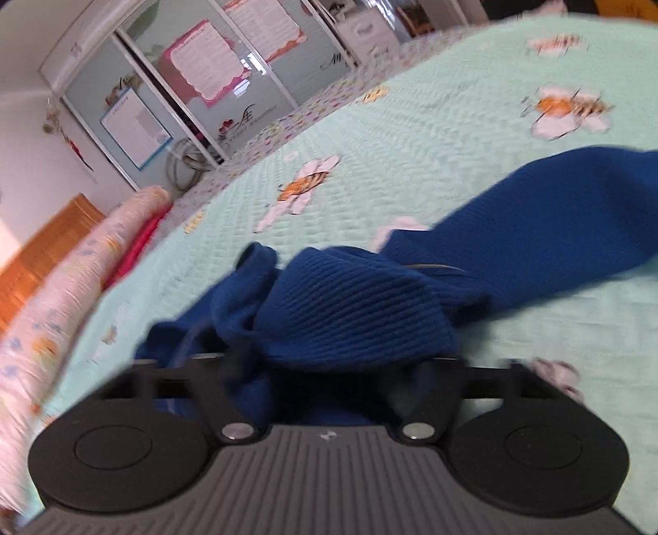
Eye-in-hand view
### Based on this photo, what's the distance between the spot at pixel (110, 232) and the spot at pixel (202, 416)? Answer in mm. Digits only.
1350

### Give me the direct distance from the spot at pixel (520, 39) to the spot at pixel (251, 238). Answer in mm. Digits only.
706

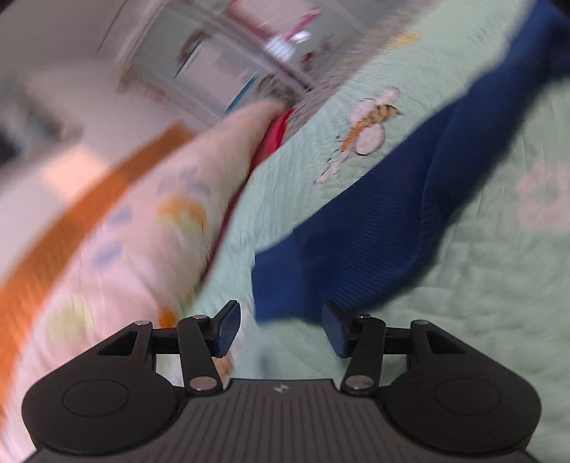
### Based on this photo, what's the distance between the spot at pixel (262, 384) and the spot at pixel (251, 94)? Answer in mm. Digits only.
2455

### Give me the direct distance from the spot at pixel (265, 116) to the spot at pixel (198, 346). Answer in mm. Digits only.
1176

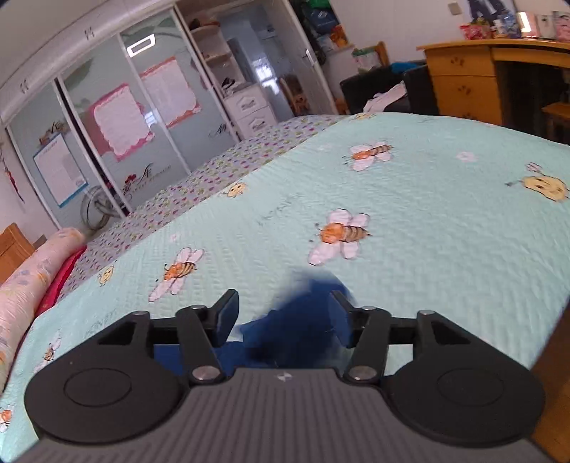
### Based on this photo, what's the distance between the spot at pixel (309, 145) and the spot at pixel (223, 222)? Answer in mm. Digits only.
444

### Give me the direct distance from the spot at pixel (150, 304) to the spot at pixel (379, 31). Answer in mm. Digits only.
2425

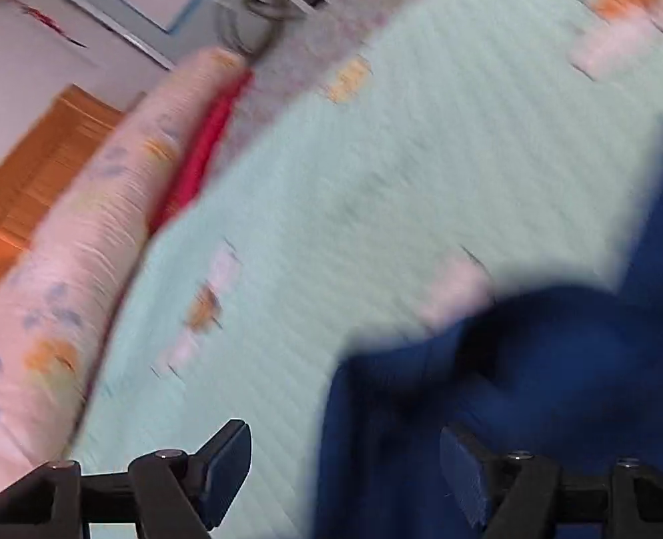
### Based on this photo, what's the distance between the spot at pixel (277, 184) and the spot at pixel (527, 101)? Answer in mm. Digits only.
368

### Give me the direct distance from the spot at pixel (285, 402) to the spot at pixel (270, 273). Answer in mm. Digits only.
171

